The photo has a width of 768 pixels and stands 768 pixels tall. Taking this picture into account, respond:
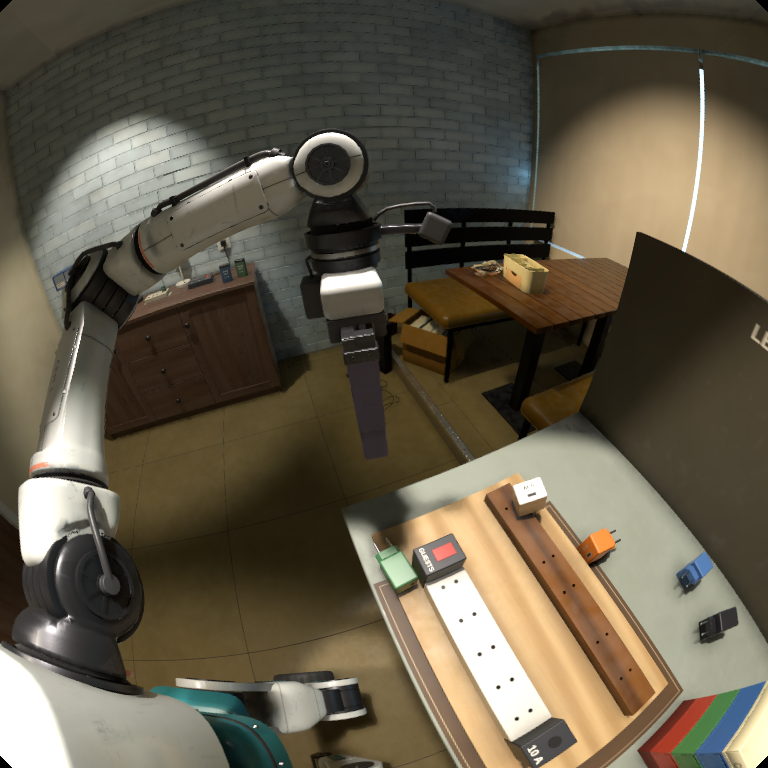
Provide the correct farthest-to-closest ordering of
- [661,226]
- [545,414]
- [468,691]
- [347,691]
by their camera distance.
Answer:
[661,226] → [545,414] → [347,691] → [468,691]

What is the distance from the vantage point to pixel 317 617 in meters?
1.008

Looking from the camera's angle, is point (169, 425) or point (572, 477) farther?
point (169, 425)

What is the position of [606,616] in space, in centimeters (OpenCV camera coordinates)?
(32.5, 34.0, 30.2)

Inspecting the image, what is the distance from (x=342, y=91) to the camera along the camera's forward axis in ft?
4.565

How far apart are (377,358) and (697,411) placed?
0.547m

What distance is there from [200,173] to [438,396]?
1975mm

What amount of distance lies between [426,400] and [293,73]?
85.29 inches

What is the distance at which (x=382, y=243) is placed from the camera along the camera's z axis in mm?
2137

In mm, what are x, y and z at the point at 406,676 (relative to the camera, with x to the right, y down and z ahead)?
(81, 1047, 815)

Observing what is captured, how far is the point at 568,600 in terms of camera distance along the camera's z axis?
12.69 inches

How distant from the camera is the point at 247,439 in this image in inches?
69.39

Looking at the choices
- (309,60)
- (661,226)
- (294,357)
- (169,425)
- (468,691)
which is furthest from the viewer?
(294,357)

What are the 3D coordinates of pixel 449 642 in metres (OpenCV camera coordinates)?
(0.086, 0.338, 0.320)

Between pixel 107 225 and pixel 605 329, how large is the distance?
3137 mm

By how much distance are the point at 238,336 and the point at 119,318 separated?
158.0 cm

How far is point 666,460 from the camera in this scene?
431 mm

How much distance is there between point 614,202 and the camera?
5.076ft

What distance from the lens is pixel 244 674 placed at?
30.93 inches

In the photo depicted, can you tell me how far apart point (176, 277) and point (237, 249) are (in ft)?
1.482

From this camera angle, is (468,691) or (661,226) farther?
(661,226)

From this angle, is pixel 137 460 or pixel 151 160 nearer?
pixel 151 160

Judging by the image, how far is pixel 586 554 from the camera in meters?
0.383
